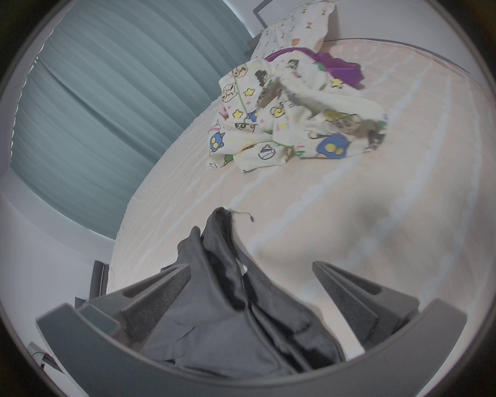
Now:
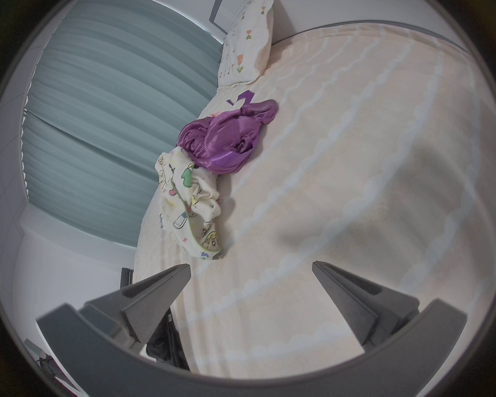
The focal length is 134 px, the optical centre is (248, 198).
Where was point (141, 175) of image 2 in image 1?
[136, 152]
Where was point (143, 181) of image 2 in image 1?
[137, 161]
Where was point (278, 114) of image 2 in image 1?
[361, 71]
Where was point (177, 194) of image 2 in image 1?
[301, 77]
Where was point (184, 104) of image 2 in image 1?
[201, 83]
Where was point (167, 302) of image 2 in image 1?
on the gripper
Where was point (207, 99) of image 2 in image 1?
hidden
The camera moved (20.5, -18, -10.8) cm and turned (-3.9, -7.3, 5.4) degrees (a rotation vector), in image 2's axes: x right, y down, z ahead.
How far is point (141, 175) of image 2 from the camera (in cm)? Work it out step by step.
In image 1: (136, 152)
Lens distortion: too large to triangulate
Depth: about 133.6 cm
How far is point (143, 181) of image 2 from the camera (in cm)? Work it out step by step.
In image 1: (137, 161)
Lens distortion: too large to triangulate
Depth: about 139.1 cm
